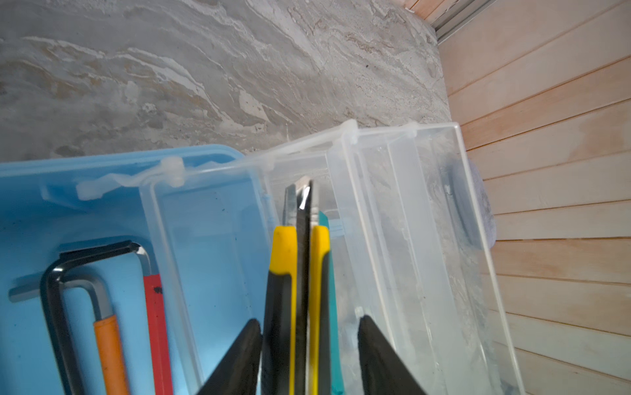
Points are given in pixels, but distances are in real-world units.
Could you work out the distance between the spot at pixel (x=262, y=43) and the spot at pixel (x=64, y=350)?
11.4 inches
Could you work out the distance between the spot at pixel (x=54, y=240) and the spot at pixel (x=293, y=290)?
6.5 inches
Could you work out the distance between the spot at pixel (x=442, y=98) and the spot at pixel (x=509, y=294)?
15.5 inches
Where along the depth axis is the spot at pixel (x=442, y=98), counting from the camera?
17.3 inches
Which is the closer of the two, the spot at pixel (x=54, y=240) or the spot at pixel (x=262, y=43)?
the spot at pixel (x=54, y=240)
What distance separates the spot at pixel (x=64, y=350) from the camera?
5.3 inches
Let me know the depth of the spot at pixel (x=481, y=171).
18.6 inches
